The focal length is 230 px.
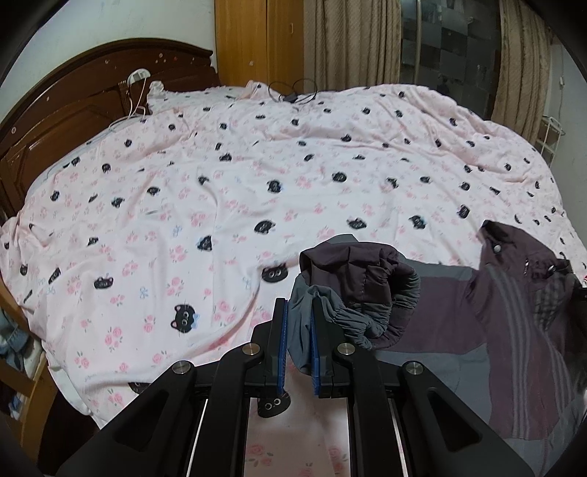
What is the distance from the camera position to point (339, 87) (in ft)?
5.034

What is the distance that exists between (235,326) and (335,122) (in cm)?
63.5

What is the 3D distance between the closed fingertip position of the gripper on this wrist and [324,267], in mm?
31

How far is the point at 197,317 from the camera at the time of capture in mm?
214

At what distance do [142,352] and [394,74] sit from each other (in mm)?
2084

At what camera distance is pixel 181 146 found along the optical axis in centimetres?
57.8

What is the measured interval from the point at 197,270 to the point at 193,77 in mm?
1360

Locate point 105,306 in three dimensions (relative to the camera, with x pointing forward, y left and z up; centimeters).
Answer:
(19.3, 22.6, -6.9)

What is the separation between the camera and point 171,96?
0.824m

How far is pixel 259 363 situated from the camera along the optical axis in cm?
7.2

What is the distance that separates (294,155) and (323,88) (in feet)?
5.242

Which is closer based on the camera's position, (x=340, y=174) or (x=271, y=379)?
(x=271, y=379)

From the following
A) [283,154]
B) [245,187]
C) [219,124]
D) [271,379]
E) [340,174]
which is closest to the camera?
[271,379]

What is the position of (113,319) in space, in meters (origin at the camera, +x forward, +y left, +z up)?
(0.185, 0.205, -0.079)

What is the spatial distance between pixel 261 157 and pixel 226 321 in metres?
0.413

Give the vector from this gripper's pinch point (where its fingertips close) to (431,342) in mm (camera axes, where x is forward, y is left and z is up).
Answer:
(30, -121, -47)

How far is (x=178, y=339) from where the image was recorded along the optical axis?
19.0 centimetres

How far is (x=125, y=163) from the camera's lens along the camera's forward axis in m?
0.475

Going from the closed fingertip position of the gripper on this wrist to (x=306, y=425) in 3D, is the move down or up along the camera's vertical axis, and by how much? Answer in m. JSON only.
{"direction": "down", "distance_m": 0.103}

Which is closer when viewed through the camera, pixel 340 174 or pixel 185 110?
pixel 340 174

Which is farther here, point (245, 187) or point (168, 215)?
point (245, 187)

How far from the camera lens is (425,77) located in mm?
1239

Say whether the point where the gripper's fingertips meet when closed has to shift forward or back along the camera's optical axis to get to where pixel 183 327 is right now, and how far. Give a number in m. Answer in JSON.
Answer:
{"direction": "forward", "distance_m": 0.072}

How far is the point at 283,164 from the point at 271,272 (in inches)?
11.93

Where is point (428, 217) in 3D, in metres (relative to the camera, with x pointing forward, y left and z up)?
(0.352, -0.240, 0.056)

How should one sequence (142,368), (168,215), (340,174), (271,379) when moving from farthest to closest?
(340,174), (168,215), (142,368), (271,379)

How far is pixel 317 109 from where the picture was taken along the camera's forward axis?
25.22 inches
